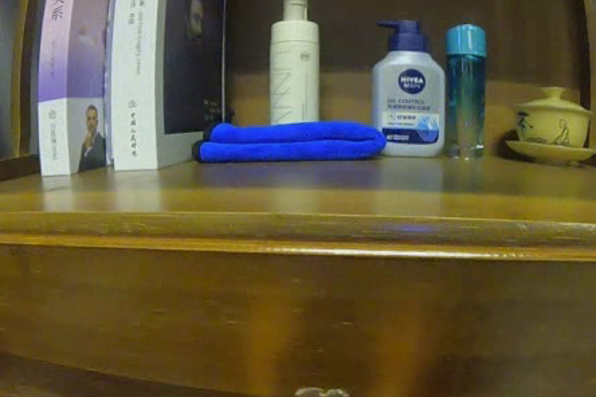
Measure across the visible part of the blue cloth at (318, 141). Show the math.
True span ~ 13.2 cm
Endpoints: (197, 143), (384, 140)
Apparent span = sqrt((384 - 197)**2 + (143 - 140)**2) = 187 px
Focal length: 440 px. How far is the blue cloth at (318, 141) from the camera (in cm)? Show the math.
Depth = focal length * true span / apparent span = 440 * 13.2 / 187 = 31.1 cm
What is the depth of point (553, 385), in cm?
13.7
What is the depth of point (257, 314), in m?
0.139
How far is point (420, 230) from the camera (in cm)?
13.0
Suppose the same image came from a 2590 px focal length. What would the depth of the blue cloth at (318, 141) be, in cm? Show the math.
Depth = focal length * true span / apparent span = 2590 * 13.2 / 187 = 182.8 cm
